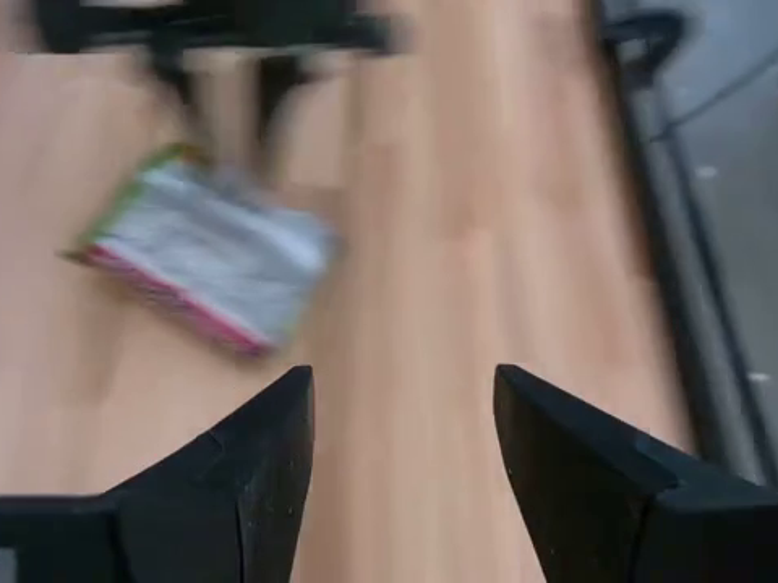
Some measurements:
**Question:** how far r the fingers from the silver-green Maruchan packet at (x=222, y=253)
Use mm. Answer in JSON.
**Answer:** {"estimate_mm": 232}

